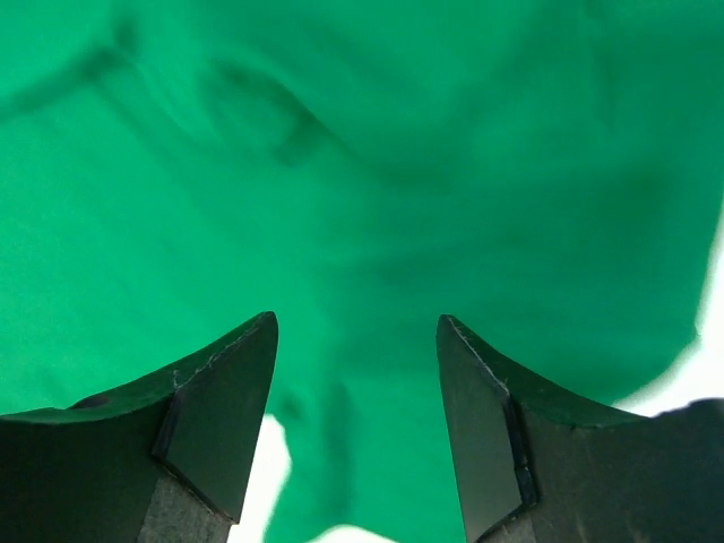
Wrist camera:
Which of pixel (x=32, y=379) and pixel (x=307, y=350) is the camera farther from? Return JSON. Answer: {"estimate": "pixel (x=32, y=379)"}
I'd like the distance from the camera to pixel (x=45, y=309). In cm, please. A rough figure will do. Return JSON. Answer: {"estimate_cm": 24}
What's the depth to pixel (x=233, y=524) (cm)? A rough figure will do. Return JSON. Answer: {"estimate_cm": 11}
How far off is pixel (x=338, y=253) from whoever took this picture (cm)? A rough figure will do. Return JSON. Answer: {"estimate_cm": 20}
